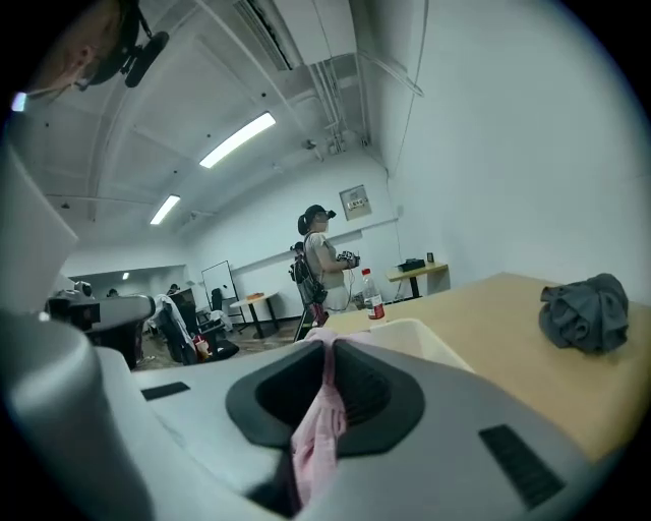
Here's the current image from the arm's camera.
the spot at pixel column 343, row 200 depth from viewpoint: 273.4 cm
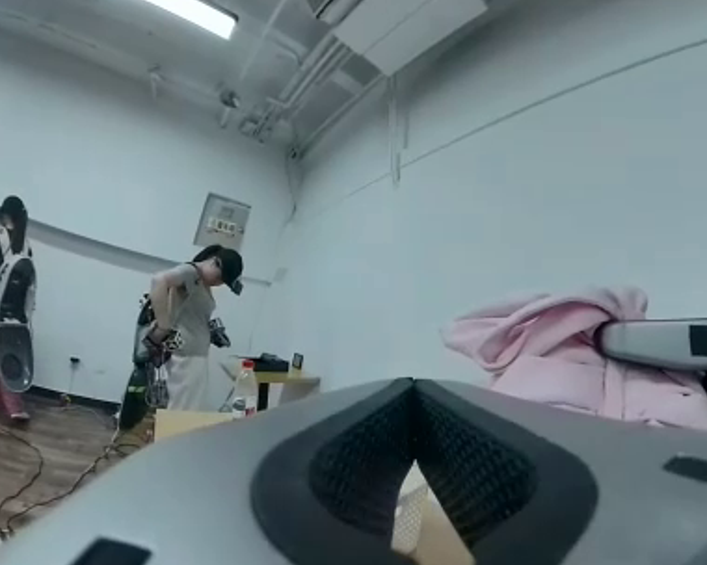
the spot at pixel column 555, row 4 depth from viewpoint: 88.7 cm
